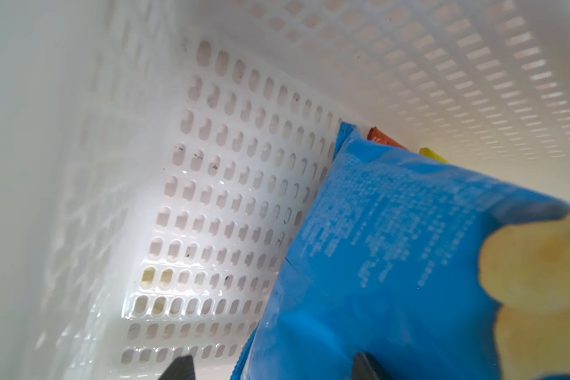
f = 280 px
To point the jaws dead-on at the blue bag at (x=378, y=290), how much should they move horizontally and vertically in the gripper's own frame? I need it in m. Answer in a sentence. Centering the claw on the blue bag means moving it 0.037 meters right and 0.020 meters up.
Along the tool's pointing axis, how far past the tip is the blue bag? I need it in m. Answer in a sentence. The forward distance from the fingertips along the gripper's pointing direction to the blue bag is 0.016 meters.
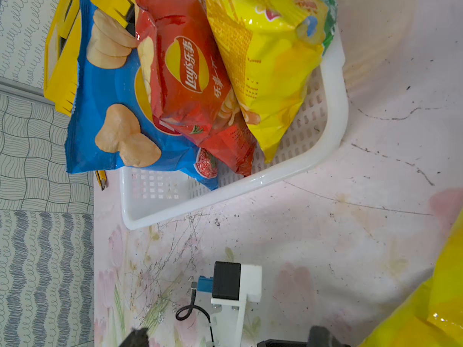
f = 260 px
To point the jaws dead-on at the blue chip bag at (x=106, y=86), how much should they move horizontally and vertically in the gripper's own frame? I need it in m. Answer in a sentence. Centering the claw on the blue chip bag at (x=106, y=86) means moving it 0.119 meters left and 0.066 meters up.
Along the tool's pointing axis, how far past the tip is the basket at (x=159, y=196)? I need it in m. Answer in a sentence. The forward distance from the fingertips along the gripper's pointing direction to the basket at (x=159, y=196) is 0.322 meters.
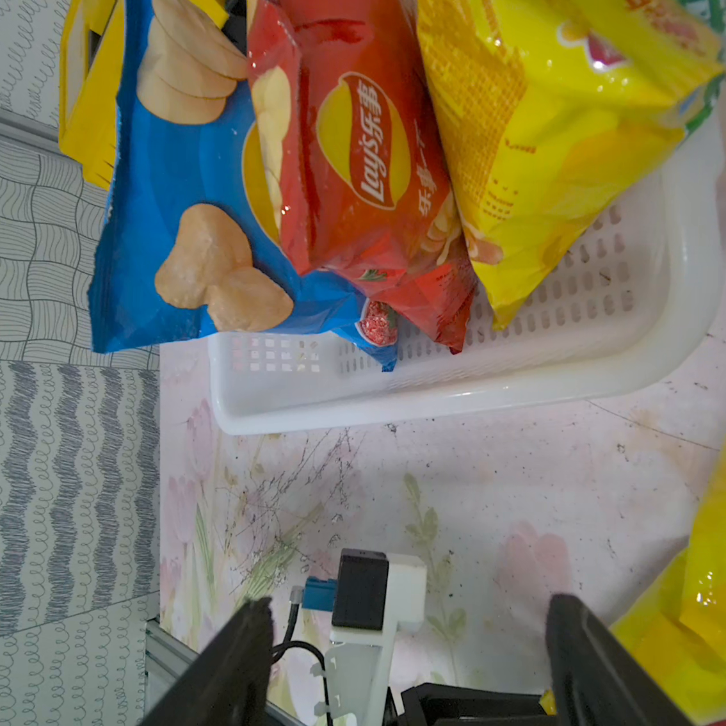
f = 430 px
To point the jaws dead-on at the yellow bag at (x=566, y=86), how much should they move horizontally and vertically in the gripper's own frame? I need it in m. Answer in a sentence. Centering the claw on the yellow bag at (x=566, y=86) means moving it 0.036 meters right and 0.099 meters up.
Along the tool's pointing axis, how far past the tip is the red chip bag at (x=353, y=161)? I need it in m. Answer in a sentence. The forward distance from the fingertips along the gripper's pointing direction to the red chip bag at (x=353, y=161) is 0.090 meters.
